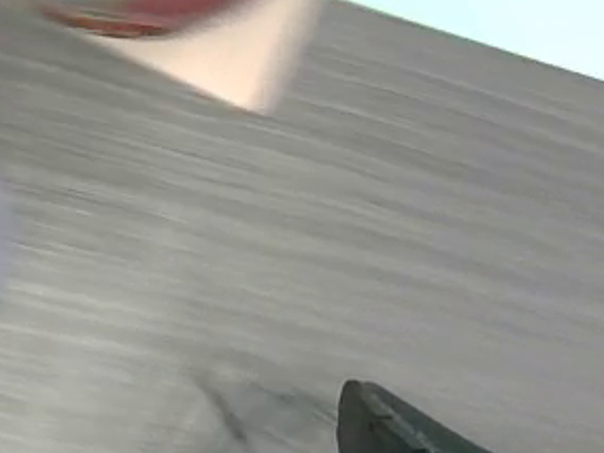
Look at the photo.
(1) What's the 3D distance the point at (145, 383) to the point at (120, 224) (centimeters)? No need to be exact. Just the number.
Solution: 7
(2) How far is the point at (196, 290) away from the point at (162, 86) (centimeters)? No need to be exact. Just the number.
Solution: 9
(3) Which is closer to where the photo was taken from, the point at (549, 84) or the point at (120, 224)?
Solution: point at (120, 224)
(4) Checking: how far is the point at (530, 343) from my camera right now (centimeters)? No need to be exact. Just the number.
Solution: 42
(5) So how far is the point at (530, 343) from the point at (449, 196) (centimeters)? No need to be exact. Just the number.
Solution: 9
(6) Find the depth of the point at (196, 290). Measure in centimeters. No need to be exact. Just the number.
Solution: 37
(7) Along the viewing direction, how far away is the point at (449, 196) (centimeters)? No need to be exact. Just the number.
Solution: 40
